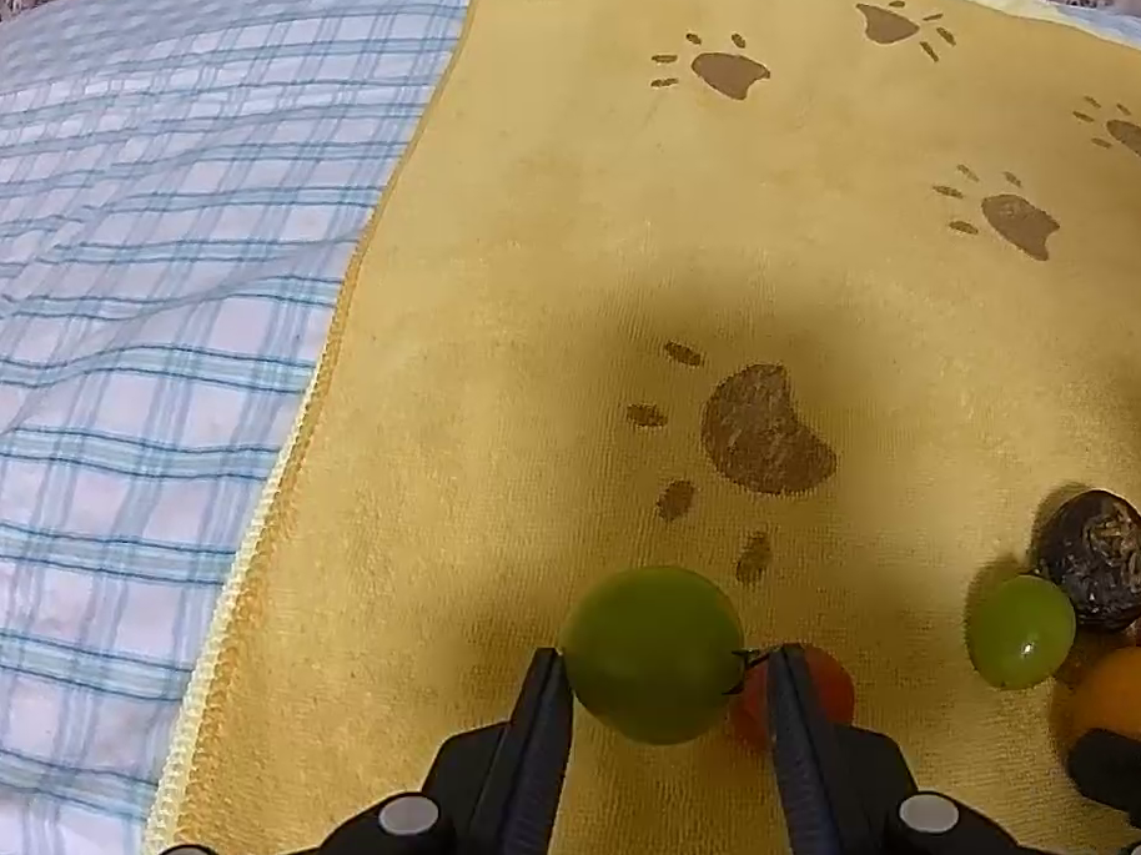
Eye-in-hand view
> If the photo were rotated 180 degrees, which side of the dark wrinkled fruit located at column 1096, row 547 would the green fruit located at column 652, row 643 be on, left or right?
right
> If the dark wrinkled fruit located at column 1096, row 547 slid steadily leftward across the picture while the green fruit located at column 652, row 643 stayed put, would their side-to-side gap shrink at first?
yes
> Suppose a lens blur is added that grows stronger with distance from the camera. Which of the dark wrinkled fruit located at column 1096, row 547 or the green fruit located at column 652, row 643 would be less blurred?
the green fruit
